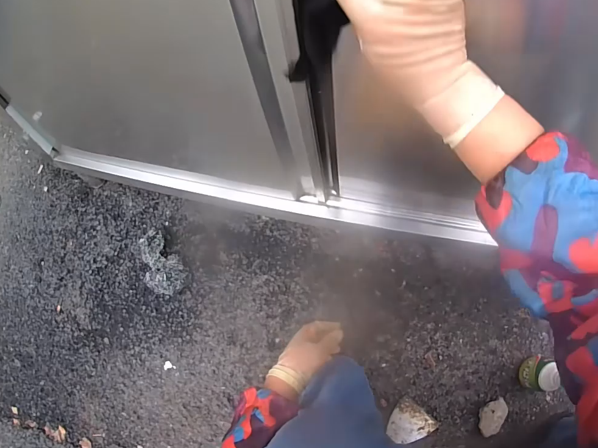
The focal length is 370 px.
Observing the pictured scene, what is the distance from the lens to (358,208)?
640mm

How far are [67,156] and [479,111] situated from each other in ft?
2.909

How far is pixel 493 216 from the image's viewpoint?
0.788 feet

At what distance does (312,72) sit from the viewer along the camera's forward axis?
34.1 centimetres

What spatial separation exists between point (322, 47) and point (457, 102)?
135 mm

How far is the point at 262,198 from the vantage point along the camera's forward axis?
67.4 centimetres

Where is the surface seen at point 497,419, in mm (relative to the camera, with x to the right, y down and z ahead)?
(376, 414, 602)

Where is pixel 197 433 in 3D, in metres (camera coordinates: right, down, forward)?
(-0.244, 0.471, 0.724)

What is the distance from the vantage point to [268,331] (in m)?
0.774

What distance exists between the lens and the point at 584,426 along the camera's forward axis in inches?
6.92

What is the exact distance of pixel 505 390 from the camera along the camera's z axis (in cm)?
65.3

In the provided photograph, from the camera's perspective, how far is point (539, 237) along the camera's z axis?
0.718 feet

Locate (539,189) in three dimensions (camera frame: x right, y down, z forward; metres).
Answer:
(0.163, -0.021, 0.215)

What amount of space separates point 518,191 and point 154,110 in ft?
3.206

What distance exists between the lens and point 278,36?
0.302 m
